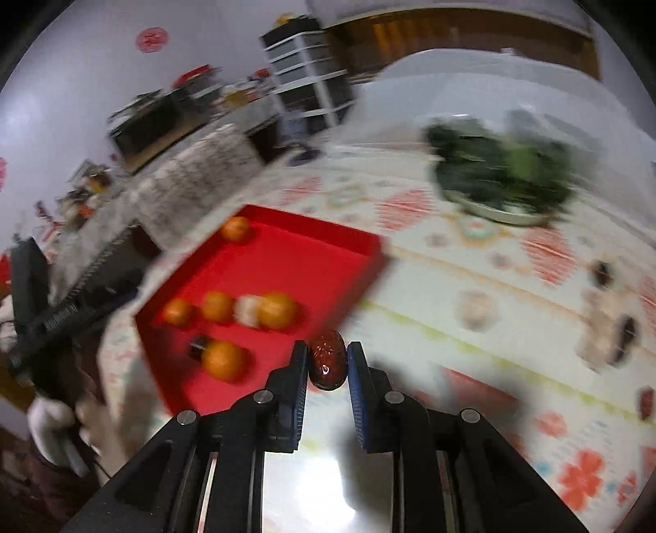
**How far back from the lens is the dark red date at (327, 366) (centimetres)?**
That's 11.0 cm.

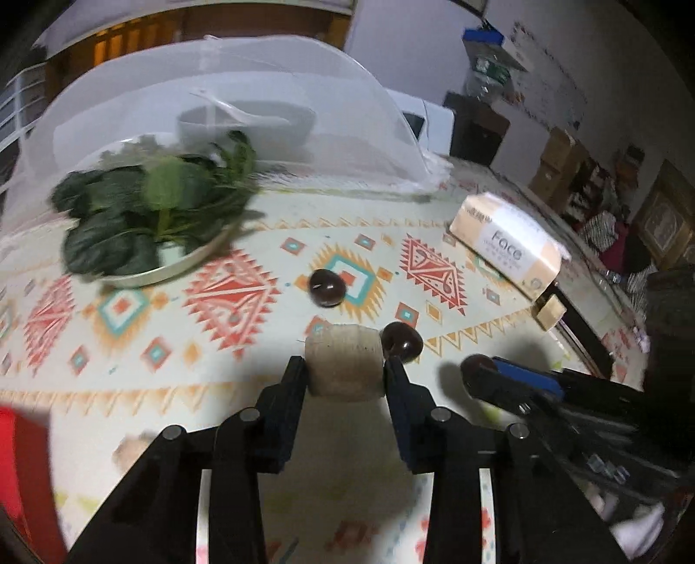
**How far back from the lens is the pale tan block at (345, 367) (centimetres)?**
That's 11.4 cm.

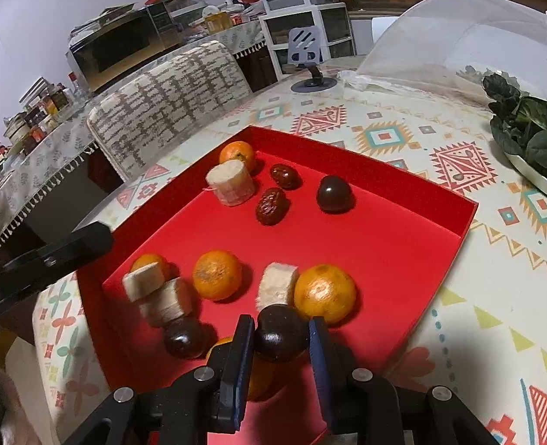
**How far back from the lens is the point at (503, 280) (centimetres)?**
That's 12.5 cm.

